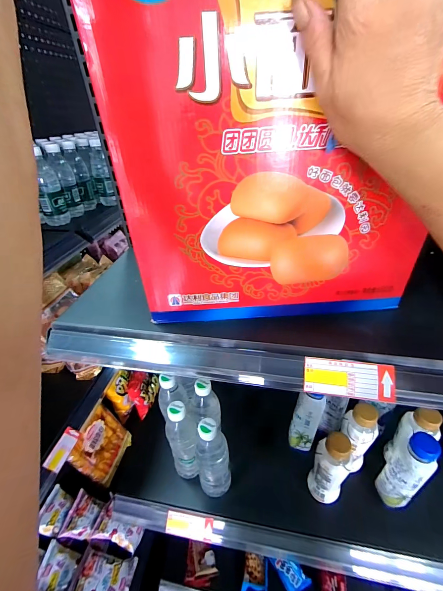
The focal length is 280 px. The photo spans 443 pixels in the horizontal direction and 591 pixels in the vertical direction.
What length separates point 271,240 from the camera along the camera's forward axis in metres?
0.31

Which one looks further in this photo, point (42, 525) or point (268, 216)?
point (42, 525)

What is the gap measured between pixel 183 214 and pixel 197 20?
0.15 metres

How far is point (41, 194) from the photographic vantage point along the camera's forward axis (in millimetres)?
650

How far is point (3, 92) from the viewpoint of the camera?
108mm

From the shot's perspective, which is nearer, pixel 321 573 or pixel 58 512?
pixel 321 573

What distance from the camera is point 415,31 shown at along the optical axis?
17.8 cm

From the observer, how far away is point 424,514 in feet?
1.91

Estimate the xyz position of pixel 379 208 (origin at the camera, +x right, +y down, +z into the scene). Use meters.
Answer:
(0.166, -0.091, 0.292)

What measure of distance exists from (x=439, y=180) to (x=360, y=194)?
0.310 ft

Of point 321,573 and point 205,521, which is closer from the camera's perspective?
point 205,521

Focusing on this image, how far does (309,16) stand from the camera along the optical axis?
0.19 metres

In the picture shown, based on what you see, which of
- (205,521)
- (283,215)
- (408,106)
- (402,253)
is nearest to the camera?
(408,106)

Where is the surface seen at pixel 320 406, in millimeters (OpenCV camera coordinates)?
(197, 222, 556)

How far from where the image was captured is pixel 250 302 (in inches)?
14.06

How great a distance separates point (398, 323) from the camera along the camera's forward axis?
0.38m

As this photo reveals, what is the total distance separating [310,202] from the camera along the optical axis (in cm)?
28.4

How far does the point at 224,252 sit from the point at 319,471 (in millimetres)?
444

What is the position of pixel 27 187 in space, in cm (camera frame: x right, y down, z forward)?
(-8.5, -4.7, 12.3)

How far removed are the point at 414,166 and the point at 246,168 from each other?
13.5 centimetres

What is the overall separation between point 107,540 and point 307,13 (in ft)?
4.28

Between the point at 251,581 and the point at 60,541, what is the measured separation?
618mm

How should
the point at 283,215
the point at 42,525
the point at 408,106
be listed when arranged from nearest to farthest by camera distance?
the point at 408,106
the point at 283,215
the point at 42,525
